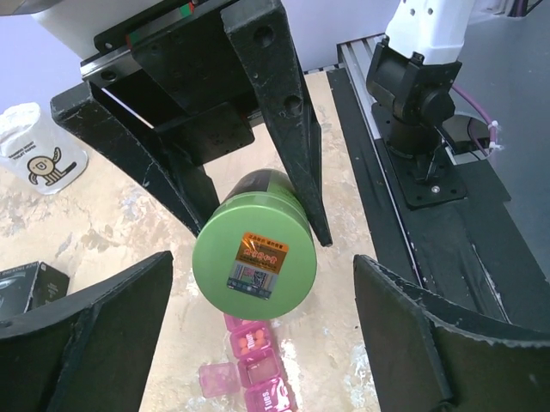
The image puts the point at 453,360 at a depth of 6.7 centimeters.
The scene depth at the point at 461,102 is 48.1 centimeters.
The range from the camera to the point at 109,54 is 13.8 centimeters.
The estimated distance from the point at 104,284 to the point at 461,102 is 52.4 centimeters.
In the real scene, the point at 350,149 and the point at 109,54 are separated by 39.3 centimeters, point to point.
